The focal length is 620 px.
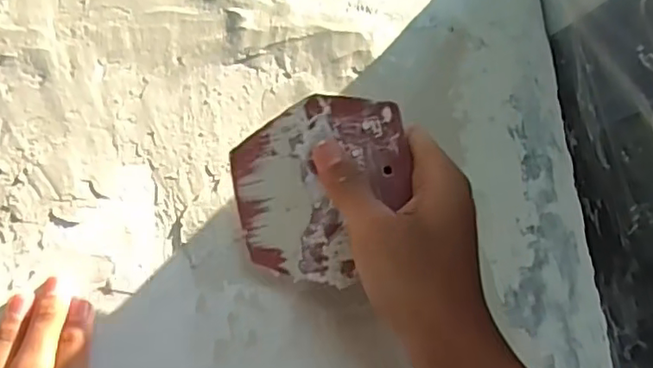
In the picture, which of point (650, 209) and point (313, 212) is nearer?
point (313, 212)

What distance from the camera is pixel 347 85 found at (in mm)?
398

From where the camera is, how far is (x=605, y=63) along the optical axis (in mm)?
435

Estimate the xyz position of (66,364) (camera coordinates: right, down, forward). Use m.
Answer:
(-0.117, 0.081, 0.278)

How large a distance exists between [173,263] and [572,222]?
0.278 m

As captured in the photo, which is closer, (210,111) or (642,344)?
(210,111)

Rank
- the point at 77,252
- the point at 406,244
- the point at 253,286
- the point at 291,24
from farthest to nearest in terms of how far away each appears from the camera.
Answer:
1. the point at 291,24
2. the point at 253,286
3. the point at 77,252
4. the point at 406,244

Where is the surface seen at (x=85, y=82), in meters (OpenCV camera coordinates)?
(-0.130, -0.055, 0.332)

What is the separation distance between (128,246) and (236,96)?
108mm

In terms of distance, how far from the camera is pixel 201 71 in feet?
1.184

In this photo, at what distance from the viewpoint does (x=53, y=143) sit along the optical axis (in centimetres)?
31.9

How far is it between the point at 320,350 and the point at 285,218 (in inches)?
3.17

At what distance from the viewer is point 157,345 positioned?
318 millimetres

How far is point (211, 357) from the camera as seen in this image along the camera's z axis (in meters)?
0.327

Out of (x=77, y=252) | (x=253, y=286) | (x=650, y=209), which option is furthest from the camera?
(x=650, y=209)

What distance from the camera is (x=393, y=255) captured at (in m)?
0.280

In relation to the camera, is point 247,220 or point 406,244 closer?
point 406,244

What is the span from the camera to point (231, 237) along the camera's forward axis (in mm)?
345

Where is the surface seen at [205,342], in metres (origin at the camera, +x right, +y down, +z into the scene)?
(-0.065, 0.084, 0.327)

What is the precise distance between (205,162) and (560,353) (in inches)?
10.31

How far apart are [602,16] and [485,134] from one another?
4.62 inches

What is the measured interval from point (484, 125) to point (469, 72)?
0.040 meters

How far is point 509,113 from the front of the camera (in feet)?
1.445
